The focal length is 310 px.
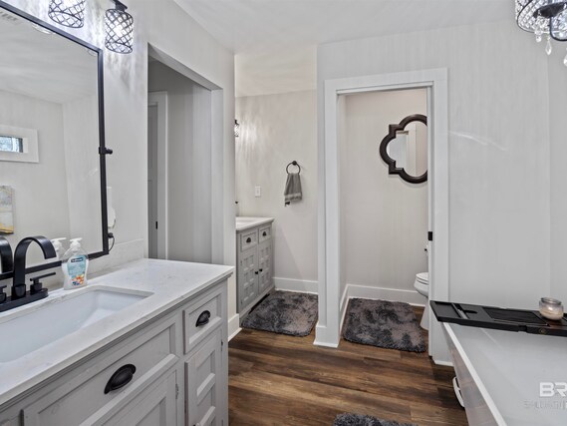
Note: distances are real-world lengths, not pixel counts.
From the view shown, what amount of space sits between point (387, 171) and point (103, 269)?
2903 mm

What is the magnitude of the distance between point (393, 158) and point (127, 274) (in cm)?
290

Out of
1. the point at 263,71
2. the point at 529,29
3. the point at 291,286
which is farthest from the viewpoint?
the point at 291,286

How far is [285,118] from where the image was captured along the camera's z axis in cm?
375

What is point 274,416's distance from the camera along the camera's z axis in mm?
1746

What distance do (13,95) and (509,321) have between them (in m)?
2.34

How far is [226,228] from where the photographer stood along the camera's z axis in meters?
2.58

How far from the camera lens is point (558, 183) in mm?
1916

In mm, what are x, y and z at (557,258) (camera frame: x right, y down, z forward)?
(1755, 293, 1949)

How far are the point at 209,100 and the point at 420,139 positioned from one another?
222cm

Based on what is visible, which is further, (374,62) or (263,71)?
(263,71)

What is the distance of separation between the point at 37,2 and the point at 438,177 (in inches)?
92.9

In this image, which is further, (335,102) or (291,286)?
(291,286)

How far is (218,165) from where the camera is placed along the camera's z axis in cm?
253

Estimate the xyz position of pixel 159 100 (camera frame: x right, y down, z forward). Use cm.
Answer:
(-106, -97, 267)

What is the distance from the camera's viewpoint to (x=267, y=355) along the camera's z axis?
2.37 metres

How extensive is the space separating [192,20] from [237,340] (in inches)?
96.4

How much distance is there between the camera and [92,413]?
809 millimetres

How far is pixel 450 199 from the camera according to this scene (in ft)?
7.23

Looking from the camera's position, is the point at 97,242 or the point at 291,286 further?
the point at 291,286

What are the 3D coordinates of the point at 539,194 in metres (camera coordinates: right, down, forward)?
(1.72, -0.13, 2.05)

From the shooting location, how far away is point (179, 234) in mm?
2641

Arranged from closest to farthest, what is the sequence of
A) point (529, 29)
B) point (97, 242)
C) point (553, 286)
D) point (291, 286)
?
point (529, 29) → point (97, 242) → point (553, 286) → point (291, 286)
